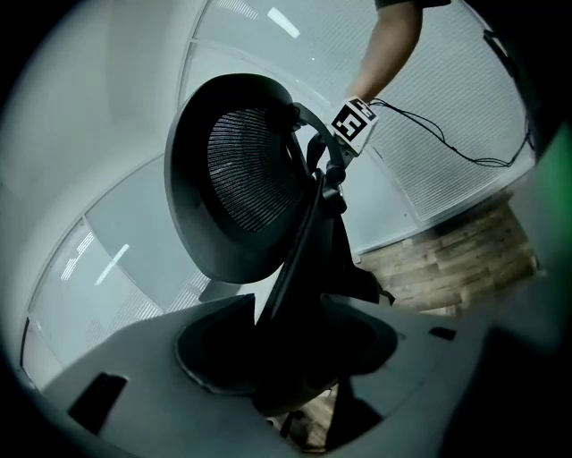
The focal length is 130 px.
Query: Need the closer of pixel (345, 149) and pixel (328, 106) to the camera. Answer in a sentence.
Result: Between pixel (345, 149) and pixel (328, 106), the one closer to the camera is pixel (345, 149).
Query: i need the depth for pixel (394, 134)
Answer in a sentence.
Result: The z-distance from the camera to pixel (394, 134) is 54.8 centimetres.
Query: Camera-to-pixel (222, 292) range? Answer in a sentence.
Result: Pixel (222, 292) has a depth from the camera of 101.0 centimetres.
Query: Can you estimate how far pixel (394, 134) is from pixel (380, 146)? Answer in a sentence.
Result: The estimated distance from pixel (394, 134) to pixel (380, 146) is 11.0 centimetres.
